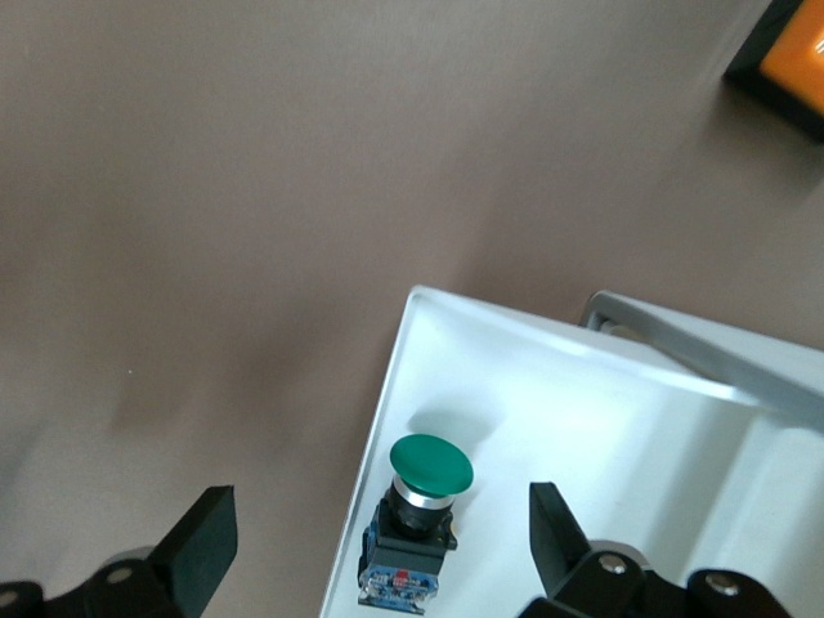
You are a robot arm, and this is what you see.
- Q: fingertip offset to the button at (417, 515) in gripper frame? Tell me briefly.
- 1.2 cm right, 3.7 cm down and 5.2 cm forward to reach the button at (417, 515).
